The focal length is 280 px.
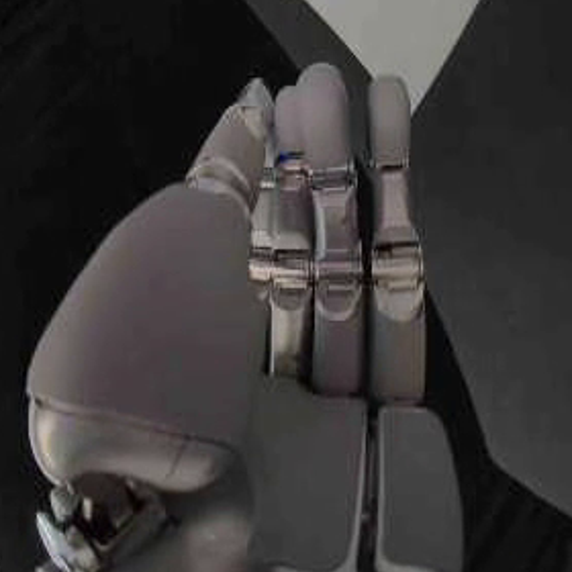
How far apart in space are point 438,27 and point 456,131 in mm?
71

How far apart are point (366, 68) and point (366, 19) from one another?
46mm

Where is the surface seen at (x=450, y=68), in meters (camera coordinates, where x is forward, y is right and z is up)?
(0.163, 0.130, 0.116)

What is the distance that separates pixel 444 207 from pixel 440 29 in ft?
0.479

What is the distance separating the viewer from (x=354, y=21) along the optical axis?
8.35 inches

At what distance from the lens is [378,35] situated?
200 millimetres

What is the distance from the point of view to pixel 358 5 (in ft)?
0.632

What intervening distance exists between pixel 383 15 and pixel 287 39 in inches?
8.60

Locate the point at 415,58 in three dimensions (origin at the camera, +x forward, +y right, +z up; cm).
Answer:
(18.3, 11.4, 13.7)

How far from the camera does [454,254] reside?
0.933 ft

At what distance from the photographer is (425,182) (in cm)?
26.8

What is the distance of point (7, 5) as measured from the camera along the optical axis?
1.748 ft

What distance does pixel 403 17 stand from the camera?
0.165 metres

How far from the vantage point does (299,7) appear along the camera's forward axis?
0.890ft

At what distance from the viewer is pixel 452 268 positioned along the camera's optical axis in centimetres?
29.9

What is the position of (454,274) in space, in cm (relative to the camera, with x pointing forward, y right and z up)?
(30.2, 19.8, 0.2)
